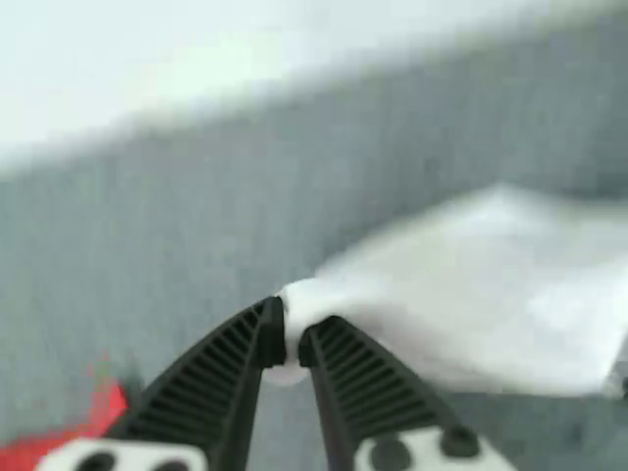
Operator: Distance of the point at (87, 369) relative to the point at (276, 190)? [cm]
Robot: Approximately 18.4 cm.
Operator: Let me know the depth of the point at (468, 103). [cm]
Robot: About 34.6 cm from the camera.
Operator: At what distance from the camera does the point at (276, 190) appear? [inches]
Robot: The point at (276, 190) sits about 13.4 in away.
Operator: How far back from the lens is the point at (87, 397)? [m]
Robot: The depth is 0.303 m.
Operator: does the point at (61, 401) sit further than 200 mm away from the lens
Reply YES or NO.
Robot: YES.
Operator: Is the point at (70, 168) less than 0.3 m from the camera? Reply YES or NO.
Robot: NO.
